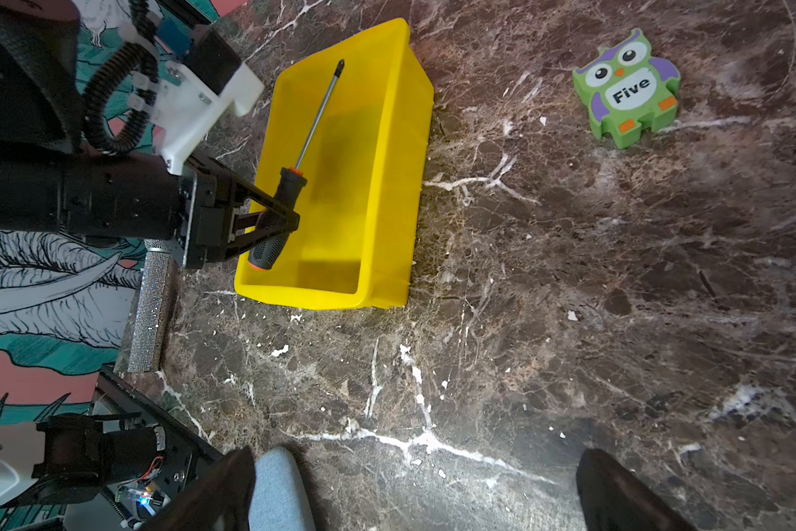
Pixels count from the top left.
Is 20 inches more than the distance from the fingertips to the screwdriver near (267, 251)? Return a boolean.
true
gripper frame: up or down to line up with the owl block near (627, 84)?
up
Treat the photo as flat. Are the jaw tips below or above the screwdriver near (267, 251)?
below
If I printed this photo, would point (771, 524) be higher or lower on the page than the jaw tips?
lower
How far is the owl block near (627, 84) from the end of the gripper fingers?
272 millimetres
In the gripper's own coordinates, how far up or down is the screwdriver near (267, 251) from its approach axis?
down by 30 millimetres
